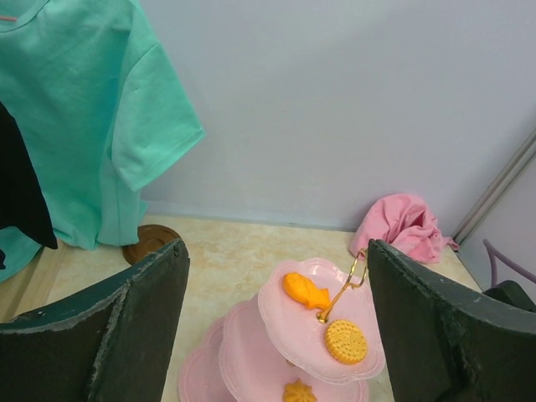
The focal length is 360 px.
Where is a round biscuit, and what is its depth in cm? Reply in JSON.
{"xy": [347, 341], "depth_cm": 38.1}
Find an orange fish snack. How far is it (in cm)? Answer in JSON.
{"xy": [306, 291], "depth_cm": 41.0}
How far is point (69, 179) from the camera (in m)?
0.559
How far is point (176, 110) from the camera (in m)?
0.452
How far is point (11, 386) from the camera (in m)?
0.056
